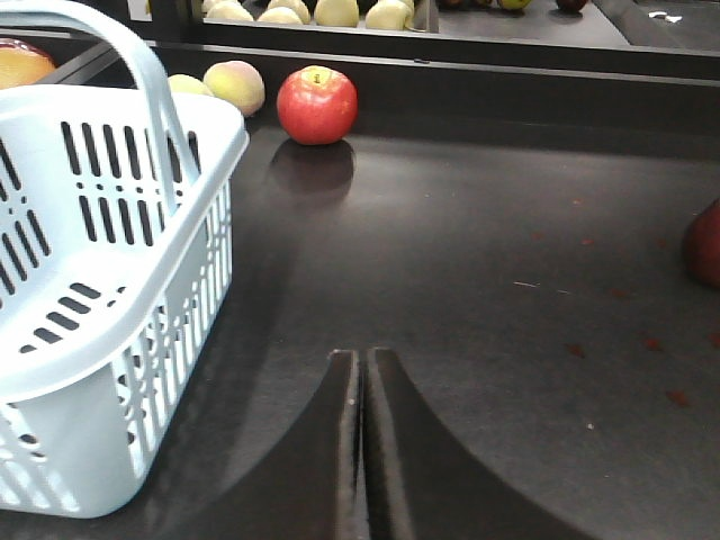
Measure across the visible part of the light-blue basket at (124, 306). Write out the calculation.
Real size: about 25.0 cm
Edges: (124, 26), (124, 504)
Apparent size = 504 - 26 = 478 px
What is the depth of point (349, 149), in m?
0.708
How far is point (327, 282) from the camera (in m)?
0.494
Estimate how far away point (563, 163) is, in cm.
69.6
